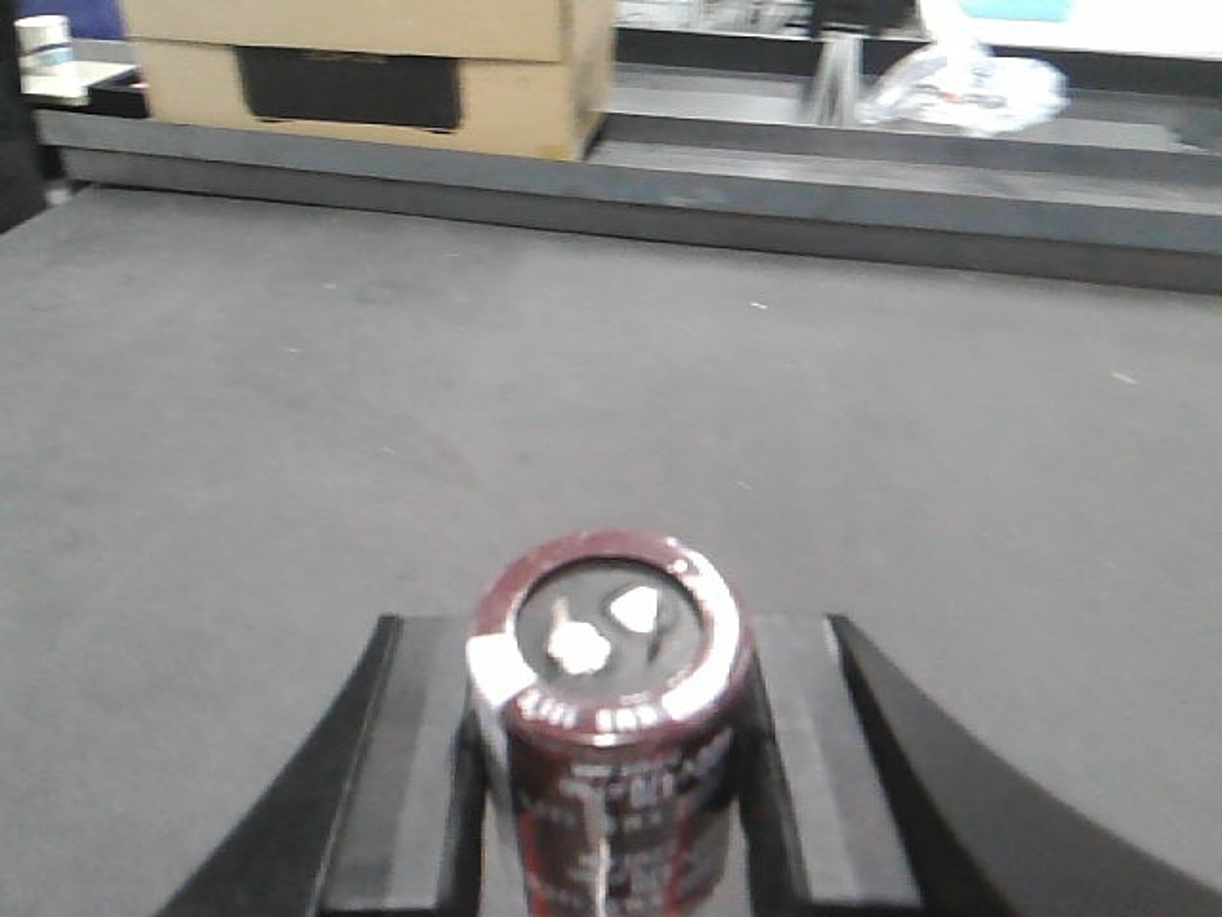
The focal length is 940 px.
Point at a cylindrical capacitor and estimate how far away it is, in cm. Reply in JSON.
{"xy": [608, 648], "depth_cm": 10.1}
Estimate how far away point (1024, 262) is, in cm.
87.5
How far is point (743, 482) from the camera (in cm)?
65.8
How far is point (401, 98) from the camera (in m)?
0.950
